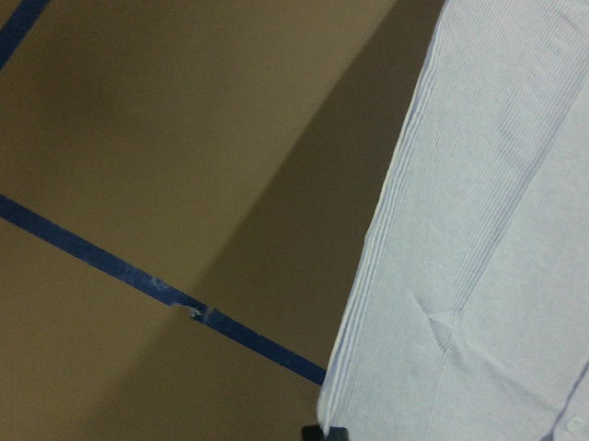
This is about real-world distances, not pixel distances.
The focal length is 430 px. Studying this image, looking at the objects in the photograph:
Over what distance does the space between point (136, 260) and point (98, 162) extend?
0.180 feet

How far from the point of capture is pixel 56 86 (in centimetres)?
21.3

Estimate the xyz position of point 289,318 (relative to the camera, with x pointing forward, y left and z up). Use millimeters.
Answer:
(253, 3, -56)

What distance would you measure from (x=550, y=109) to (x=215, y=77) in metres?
0.223

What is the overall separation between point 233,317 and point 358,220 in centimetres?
9.4

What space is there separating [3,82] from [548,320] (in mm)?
358

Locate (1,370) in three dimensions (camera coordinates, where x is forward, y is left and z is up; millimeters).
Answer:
(216, 149, -75)

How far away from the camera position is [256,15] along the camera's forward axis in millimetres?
236

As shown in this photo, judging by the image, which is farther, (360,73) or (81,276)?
(360,73)

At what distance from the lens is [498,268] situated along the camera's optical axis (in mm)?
283

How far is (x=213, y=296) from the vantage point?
24.1 cm

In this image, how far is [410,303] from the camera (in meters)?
0.259

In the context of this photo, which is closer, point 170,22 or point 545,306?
point 170,22

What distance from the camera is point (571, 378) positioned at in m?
0.304

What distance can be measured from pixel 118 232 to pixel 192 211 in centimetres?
4.0

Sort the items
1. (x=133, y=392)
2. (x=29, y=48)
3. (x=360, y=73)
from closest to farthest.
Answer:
1. (x=29, y=48)
2. (x=133, y=392)
3. (x=360, y=73)

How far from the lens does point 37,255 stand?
0.710ft

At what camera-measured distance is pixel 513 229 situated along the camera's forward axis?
0.286m

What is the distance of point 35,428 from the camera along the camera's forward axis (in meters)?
0.222

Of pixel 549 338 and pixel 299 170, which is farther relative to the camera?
pixel 549 338

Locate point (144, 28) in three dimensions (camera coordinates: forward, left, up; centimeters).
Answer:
(22.2, 7.8, 10.1)

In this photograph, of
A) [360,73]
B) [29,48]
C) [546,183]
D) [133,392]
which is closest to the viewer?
[29,48]

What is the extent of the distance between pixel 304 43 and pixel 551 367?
0.894 feet
